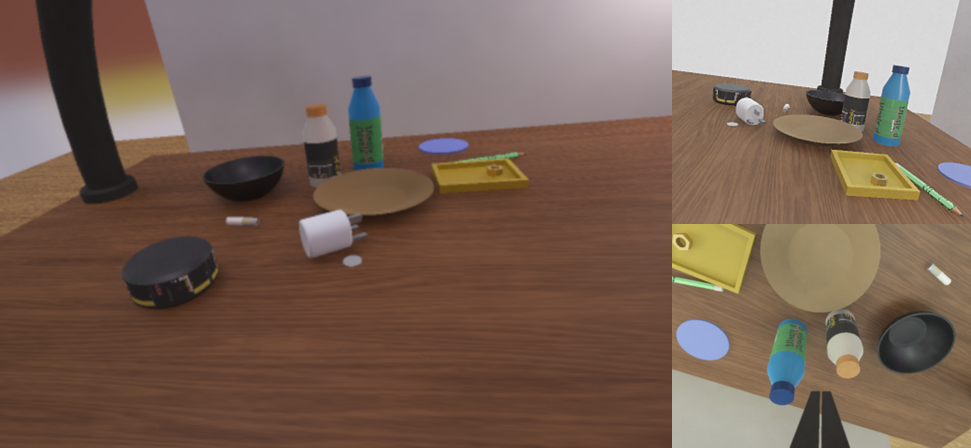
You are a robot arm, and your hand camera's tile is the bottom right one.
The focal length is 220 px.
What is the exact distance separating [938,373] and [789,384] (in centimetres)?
33.5

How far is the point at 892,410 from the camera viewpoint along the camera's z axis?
1.696ft

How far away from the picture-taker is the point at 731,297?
347 millimetres

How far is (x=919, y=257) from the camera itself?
1.039 ft

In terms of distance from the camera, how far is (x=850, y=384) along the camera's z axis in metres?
0.465

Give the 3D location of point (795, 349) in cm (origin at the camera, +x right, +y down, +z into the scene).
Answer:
(-3.7, 1.9, 30.7)

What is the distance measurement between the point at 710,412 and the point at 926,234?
63.2cm

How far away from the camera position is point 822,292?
1.106ft

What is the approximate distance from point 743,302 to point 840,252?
0.170m

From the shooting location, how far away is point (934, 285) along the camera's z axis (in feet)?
1.120

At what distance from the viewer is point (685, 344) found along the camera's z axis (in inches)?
15.45

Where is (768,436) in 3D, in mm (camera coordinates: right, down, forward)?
(-148, 282, 619)

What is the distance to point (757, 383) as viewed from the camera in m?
0.457

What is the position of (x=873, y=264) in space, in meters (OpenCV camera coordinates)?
(0.072, -0.099, 0.305)

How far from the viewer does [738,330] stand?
0.383m

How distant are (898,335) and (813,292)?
17.0 cm

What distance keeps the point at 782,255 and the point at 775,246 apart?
15 millimetres
